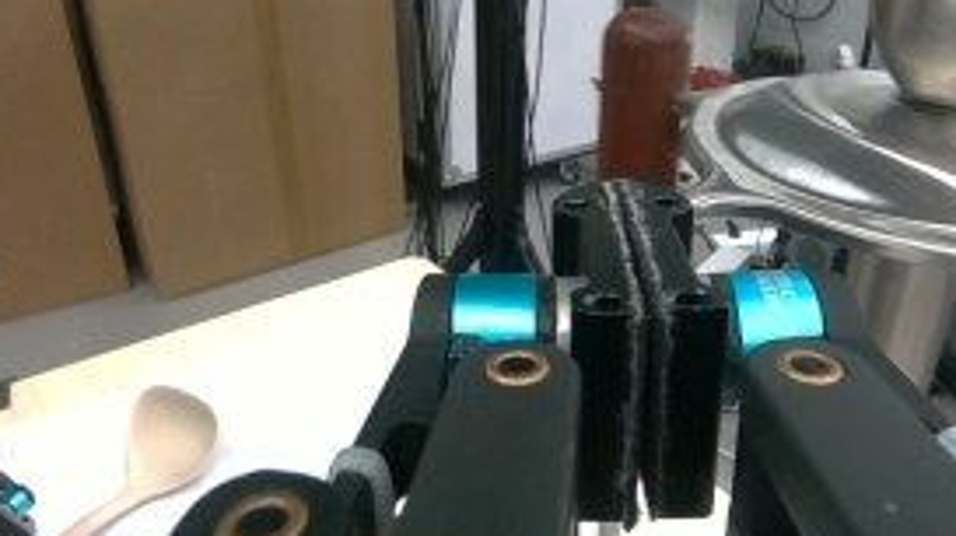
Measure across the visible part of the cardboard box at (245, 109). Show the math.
True size ≈ 76.1 cm
Edges: (108, 117), (399, 101)
Size in pixels = √((399 − 108)² + (117 − 101)²) = 291 px
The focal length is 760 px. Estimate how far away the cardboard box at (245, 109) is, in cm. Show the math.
Distance from the camera = focal length × true size / size in pixels = 760 × 76.1 / 291 = 198.7 cm
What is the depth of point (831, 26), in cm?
345.8
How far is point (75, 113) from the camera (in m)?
1.82
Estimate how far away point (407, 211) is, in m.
2.46
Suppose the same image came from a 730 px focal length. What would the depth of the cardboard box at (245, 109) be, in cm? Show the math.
Distance from the camera = focal length × true size / size in pixels = 730 × 76.1 / 291 = 190.9 cm
